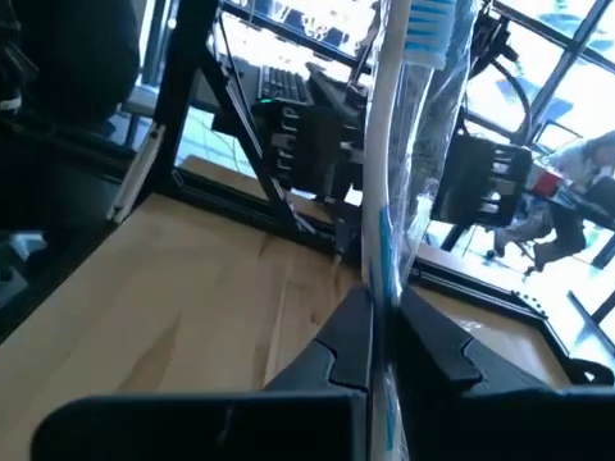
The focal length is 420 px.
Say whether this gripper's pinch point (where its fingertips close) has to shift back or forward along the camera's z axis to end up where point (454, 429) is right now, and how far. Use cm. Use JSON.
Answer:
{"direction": "back", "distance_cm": 5.2}

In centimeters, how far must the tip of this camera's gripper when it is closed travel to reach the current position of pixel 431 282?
63.4

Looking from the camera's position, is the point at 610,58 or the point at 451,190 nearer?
the point at 451,190

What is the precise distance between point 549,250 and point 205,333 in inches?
125.73

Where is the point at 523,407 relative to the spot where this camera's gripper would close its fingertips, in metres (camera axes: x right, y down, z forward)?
(0.000, -0.001, -0.069)

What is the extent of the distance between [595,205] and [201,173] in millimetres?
2530

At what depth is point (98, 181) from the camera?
64.7 cm

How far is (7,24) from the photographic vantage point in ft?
1.844

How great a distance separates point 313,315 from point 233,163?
420mm

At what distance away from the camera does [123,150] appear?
2.177ft

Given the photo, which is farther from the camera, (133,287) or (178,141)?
(178,141)

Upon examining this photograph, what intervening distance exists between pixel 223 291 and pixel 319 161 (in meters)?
0.292

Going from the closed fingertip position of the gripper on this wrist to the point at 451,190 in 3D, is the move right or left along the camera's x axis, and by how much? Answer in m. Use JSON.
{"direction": "right", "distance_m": 0.073}

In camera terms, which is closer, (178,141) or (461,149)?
(461,149)

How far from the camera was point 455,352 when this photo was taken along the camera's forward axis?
0.066 m

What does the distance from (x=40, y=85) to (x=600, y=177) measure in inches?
111.93

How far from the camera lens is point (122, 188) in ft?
1.865

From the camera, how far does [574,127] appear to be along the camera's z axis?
11.126 ft

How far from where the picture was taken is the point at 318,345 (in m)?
0.071

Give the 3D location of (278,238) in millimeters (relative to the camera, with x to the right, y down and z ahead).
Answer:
(-44, 13, 667)

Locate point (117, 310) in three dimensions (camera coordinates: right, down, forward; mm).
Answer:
(-192, 81, 438)

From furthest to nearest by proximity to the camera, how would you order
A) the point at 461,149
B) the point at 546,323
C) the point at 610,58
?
1. the point at 610,58
2. the point at 546,323
3. the point at 461,149

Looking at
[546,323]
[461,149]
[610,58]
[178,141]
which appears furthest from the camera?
[610,58]

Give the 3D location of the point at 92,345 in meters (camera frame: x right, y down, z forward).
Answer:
(-0.195, 0.105, 0.395)

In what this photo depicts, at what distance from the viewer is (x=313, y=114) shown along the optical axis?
0.931ft

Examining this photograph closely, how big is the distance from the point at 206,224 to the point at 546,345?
618 millimetres

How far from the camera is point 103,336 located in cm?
40.6
